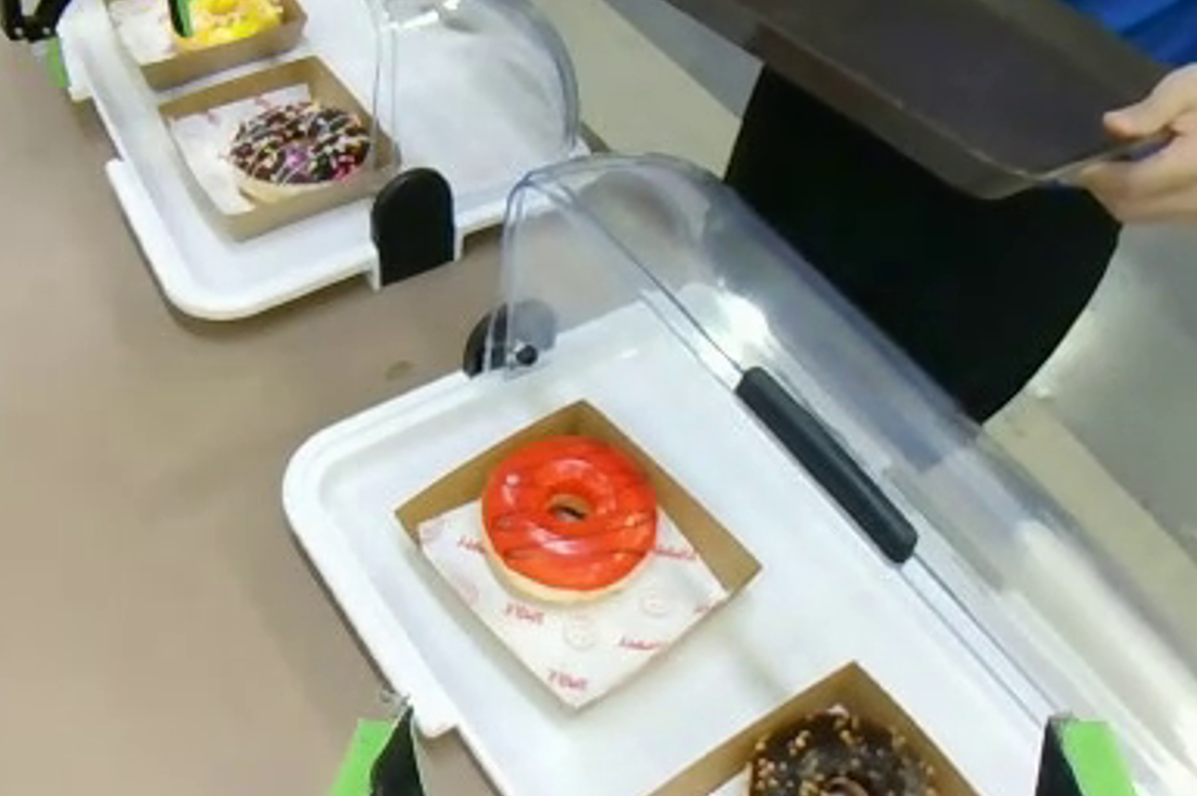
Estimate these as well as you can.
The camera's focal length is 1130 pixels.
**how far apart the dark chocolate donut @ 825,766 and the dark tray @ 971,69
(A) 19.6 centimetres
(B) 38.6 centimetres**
(B) 38.6 centimetres

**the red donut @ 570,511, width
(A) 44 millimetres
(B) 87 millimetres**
(B) 87 millimetres

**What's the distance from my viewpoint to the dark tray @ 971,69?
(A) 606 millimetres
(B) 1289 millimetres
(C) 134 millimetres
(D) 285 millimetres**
(A) 606 millimetres

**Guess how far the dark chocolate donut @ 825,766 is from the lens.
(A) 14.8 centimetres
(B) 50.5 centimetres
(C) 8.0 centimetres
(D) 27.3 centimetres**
(B) 50.5 centimetres

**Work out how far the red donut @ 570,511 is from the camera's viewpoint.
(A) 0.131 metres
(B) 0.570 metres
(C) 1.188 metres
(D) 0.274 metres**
(B) 0.570 metres

